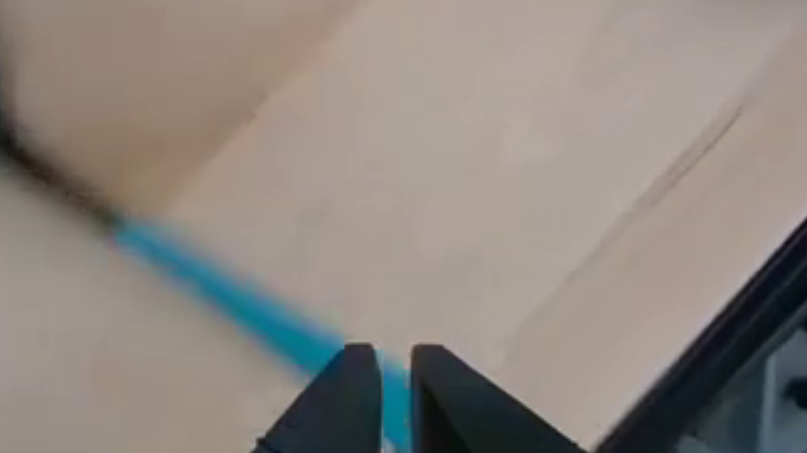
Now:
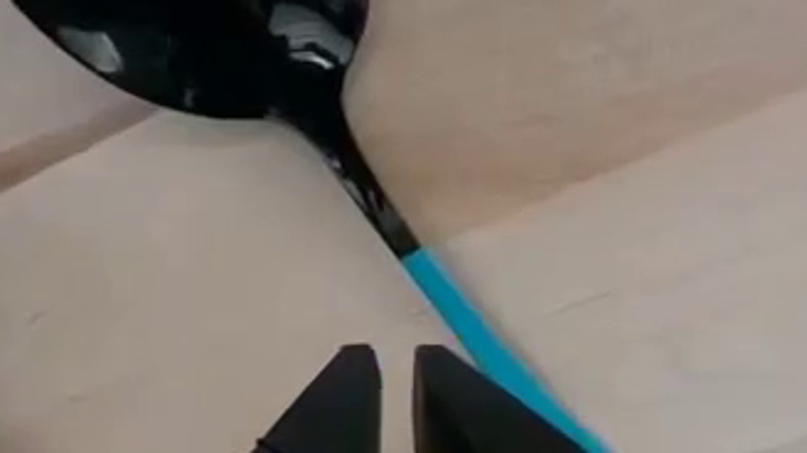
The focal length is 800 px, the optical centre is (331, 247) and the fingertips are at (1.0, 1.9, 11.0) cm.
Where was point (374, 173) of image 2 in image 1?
[71, 171]
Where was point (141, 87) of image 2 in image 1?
out of view
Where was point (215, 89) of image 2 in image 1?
out of view
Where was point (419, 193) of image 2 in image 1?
[117, 175]
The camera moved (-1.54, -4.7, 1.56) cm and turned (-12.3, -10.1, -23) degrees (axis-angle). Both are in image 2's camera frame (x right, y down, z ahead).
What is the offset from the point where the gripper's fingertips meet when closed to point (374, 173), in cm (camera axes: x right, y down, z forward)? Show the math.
Match in image 1: (71, 171)
Lens distortion: small
With the camera's turn undone = (71, 171) rotated by (12.3, 10.1, 23) degrees = (292, -70)
Disparity in y = -70 - 173 = -243 px
Pixels from centre = -70 - 247 = -317 px
Depth = (focal length * move down - pixels from centre * move ahead) / disparity = (800 * (-4.7) - (-317) * 1.56) / (-243) = (-3760 - (-494.52)) / (-243) = -3265.48 / (-243) = 13.4 cm
Right of the camera = (x - centre x) * depth / focal length = (374 - 331) * 13.4 / 800 = 0.7 cm
Down from the camera = (y - centre y) * depth / focal length = (173 - 247) * 13.4 / 800 = -1.2 cm
From the fingertips = (right, down, depth) - fingertips = (0.7, -1.2, 13.4) - (1.0, 1.9, 11.0) = (-0.3, -3.1, 2.4) cm
Between the fingers? no
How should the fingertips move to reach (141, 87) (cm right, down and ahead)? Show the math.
Match in image 1: out of view, so can't triangulate
Estimated depth ~ 11.4 cm
Right of the camera = (x - centre x) * depth / focal length = (141 - 331) * 11.4 / 800 = -2.7 cm
Down from the camera = (y - centre y) * depth / focal length = (87 - 247) * 11.4 / 800 = -2.3 cm
From the fingertips = (right, down, depth) - fingertips = (-2.7, -2.3, 11.4) - (1.0, 1.9, 11.0) = (-3.7, -4.2, 0.4) cm
Between the fingers? no
